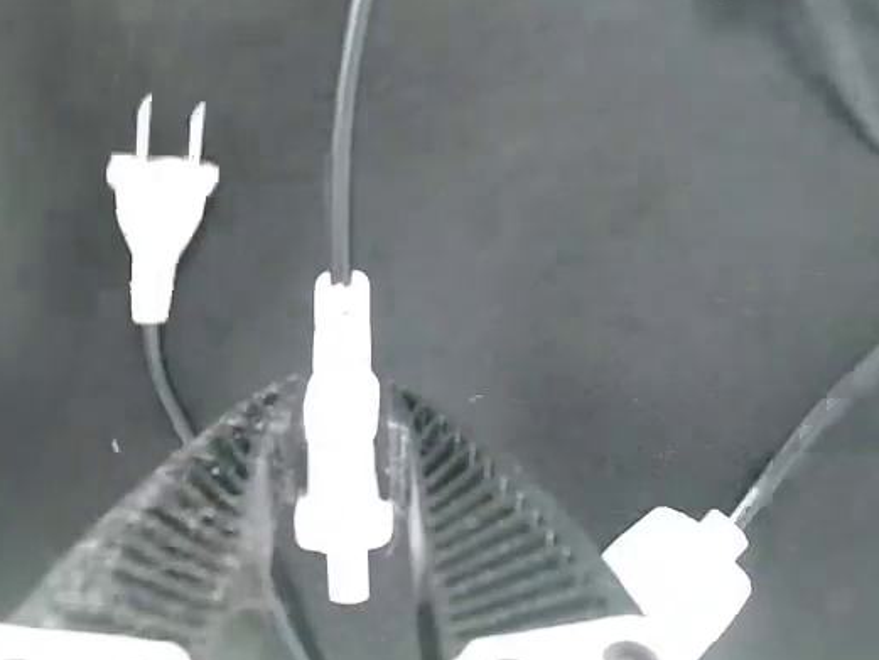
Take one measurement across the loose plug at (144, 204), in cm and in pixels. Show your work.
Actual size: about 2.2 cm
Endpoints: (113, 192), (200, 225)
Size in pixels = sqrt((200 - 113)^2 + (225 - 192)^2) = 93 px
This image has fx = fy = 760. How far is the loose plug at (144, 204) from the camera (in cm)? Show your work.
Distance = focal length * actual size / size in pixels = 760 * 2.2 / 93 = 18.0 cm
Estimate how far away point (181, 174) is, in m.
0.190
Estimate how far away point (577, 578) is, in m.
0.088
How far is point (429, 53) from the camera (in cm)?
19.2
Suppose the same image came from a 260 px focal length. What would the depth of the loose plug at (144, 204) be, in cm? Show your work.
Distance = focal length * actual size / size in pixels = 260 * 2.2 / 93 = 6.2 cm
